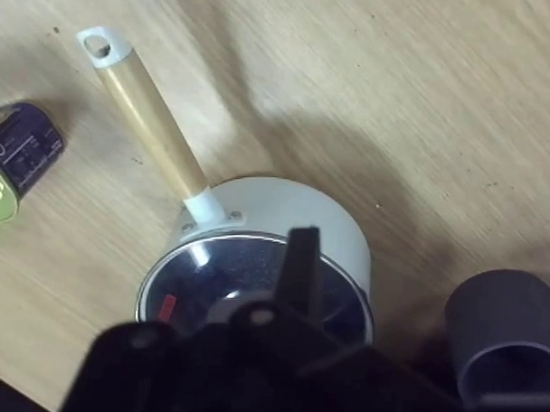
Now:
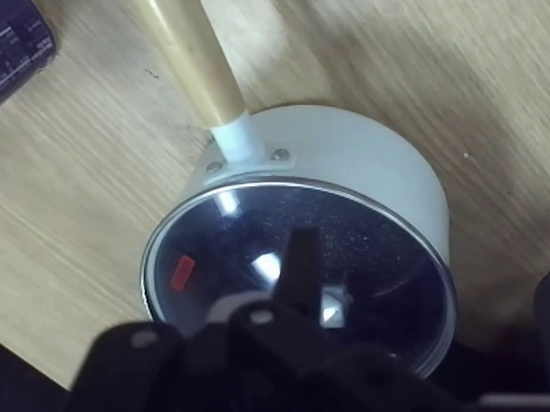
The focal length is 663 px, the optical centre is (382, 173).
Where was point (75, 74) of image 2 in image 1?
[77, 165]
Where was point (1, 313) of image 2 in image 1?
[15, 361]
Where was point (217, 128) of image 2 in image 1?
[188, 200]
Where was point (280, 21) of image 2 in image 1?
[231, 118]
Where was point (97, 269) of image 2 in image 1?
[96, 317]
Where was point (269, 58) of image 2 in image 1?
[224, 144]
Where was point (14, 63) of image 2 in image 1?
[36, 162]
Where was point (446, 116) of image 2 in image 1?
[359, 178]
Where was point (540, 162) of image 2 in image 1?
[433, 207]
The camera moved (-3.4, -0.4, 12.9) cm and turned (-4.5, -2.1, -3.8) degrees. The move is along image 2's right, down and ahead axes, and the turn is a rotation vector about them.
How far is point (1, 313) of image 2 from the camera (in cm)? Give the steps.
Same point in image 1: (15, 361)
Lens distortion: small
With the camera's turn undone = (15, 361) rotated by (4.5, 2.1, 3.8) degrees = (43, 280)
Parallax in x = 43 - 1 = 42 px
Pixels from centre = 43 - 382 = -339 px
Depth = (focal length * move right - pixels from centre * move ahead) / parallax = (663 * (-3.4) - (-339) * 12.9) / 42 = (-2254.2 - (-4373.1)) / 42 = 2118.9 / 42 = 50.5 cm
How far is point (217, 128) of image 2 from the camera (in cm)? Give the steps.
Same point in image 1: (188, 200)
Lens distortion: small
With the camera's turn undone = (188, 200) rotated by (4.5, 2.1, 3.8) degrees = (214, 136)
Parallax in y = 136 - 128 = 8 px, too small to triangulate
Depth by eye: about 30.2 cm
